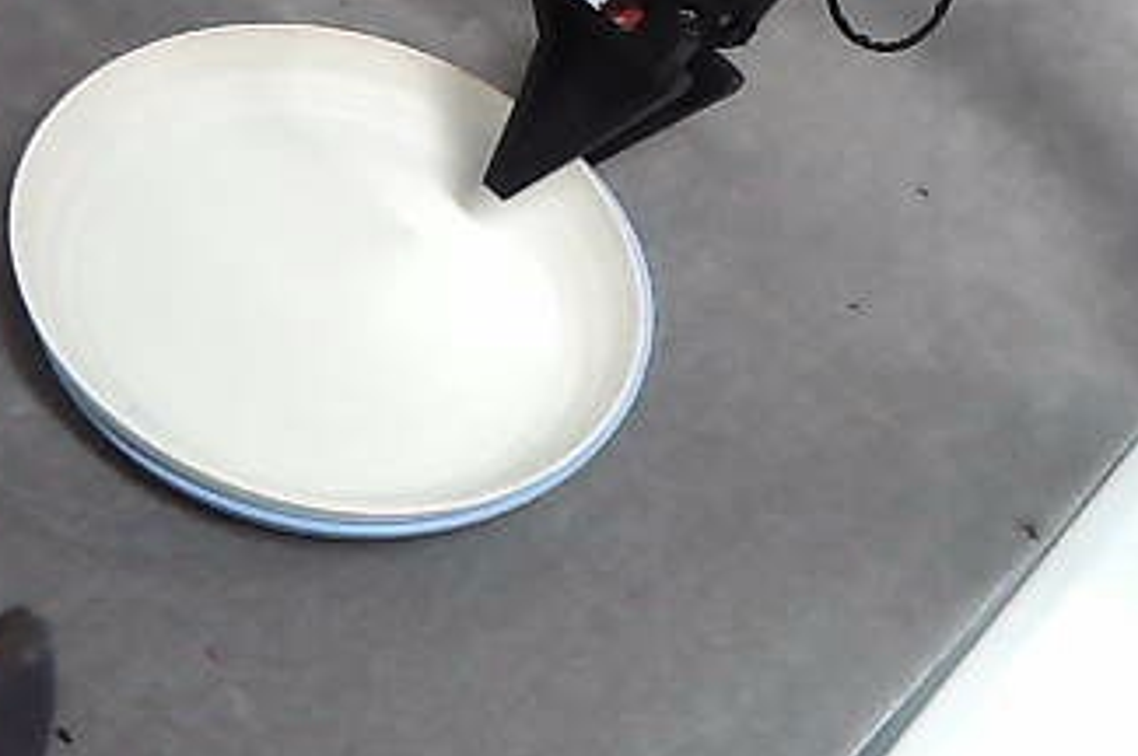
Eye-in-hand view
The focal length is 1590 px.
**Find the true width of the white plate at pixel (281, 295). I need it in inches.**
Probably around 7.9 inches.

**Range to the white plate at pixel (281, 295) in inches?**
Roughly 20.5 inches from the viewpoint.

